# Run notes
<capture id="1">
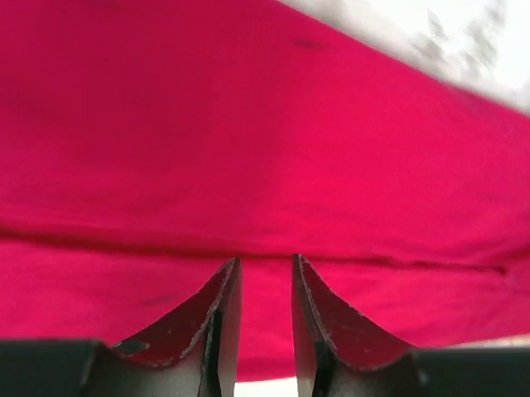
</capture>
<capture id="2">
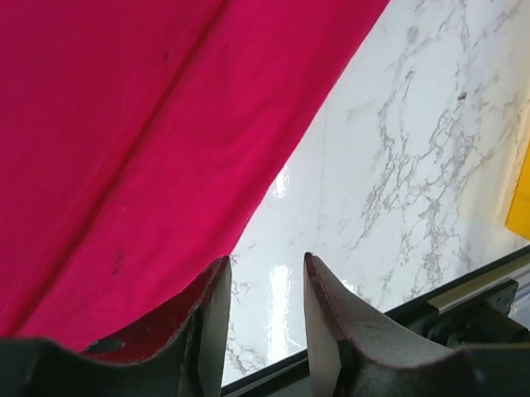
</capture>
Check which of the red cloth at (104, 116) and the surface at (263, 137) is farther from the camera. the surface at (263, 137)
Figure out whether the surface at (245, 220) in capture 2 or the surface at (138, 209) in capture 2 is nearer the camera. the surface at (138, 209) in capture 2
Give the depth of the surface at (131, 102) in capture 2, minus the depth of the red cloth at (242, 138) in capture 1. 0.038m
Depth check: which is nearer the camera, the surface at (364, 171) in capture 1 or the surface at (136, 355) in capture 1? the surface at (136, 355) in capture 1
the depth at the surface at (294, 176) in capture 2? 0.312m
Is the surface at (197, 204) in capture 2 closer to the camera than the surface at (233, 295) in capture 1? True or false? false
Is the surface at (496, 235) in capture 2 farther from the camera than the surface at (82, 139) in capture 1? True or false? true
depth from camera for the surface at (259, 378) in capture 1 0.277m
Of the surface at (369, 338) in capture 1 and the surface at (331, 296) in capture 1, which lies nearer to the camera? the surface at (369, 338) in capture 1
